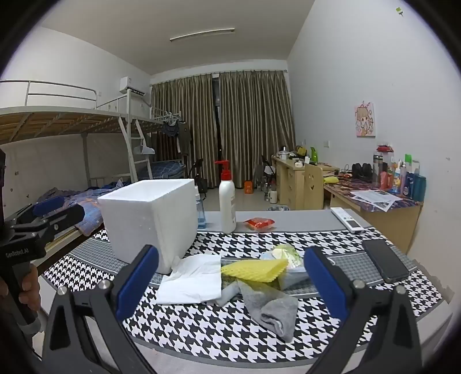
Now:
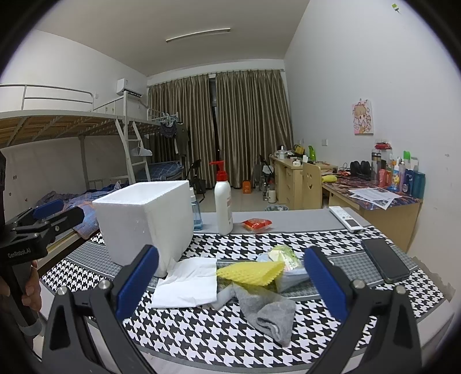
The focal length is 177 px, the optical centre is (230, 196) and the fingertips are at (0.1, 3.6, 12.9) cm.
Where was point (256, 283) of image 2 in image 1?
[260, 279]
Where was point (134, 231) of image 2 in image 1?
[140, 228]
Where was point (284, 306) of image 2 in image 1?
[287, 303]
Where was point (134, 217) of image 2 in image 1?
[141, 214]
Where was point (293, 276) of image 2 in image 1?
[296, 273]
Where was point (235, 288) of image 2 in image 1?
[240, 284]
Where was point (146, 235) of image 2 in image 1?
[152, 232]
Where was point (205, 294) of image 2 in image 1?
[210, 291]
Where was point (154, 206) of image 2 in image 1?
[160, 203]
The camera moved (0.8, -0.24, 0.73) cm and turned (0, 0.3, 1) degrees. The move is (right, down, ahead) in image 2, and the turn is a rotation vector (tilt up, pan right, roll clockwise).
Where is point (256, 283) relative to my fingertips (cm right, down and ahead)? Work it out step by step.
In image 1: (260, 279)
Lens distortion: small
Without the rotation = (260, 279) rotated by (0, -0.3, -1) degrees = (260, 278)
Parallax in y = 278 - 283 = -5 px, too small to triangulate
Depth by eye ≈ 22.6 cm
Right of the camera ≈ 3.6 cm
Down from the camera ≈ 12.2 cm
From the fingertips = (right, down, depth) - fingertips = (3.6, 12.2, 22.6) - (0.1, 3.6, 12.9) = (3.5, 8.6, 9.7) cm
Is that point where the fingertips would close? no
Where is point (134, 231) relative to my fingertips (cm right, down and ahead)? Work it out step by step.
In image 1: (140, 228)
Lens distortion: too large to triangulate
Depth by eye ≈ 28.1 cm
Right of the camera ≈ -17.4 cm
Down from the camera ≈ 6.4 cm
From the fingertips = (right, down, depth) - fingertips = (-17.4, 6.4, 28.1) - (0.1, 3.6, 12.9) = (-17.5, 2.8, 15.2) cm
Is that point where the fingertips would close? no
